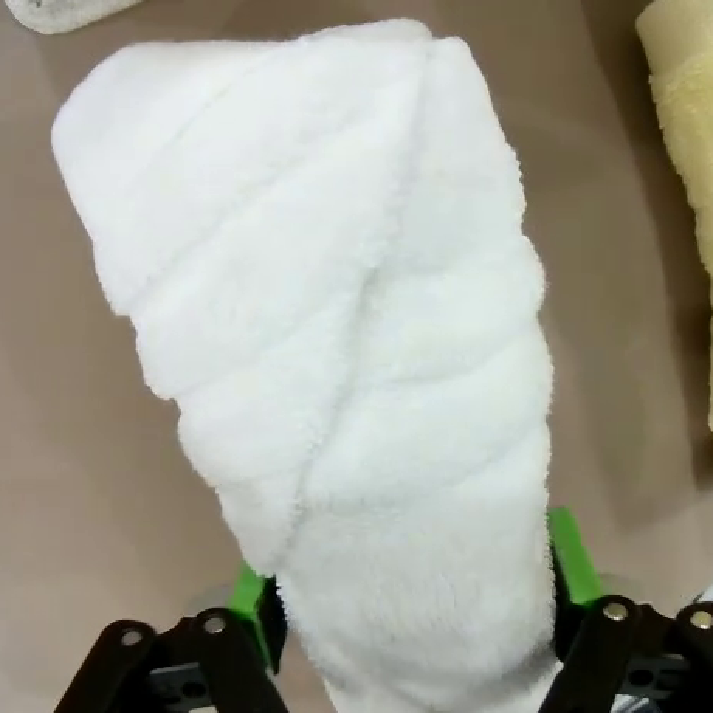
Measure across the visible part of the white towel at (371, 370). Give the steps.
Physical size ≈ 6.6 cm
Opposite edges: (182, 437), (537, 312)
Size in pixels = √((537 - 182)² + (437 - 312)²) = 376 px
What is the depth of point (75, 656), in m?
0.163
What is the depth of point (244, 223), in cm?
7.7
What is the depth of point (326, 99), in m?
0.072
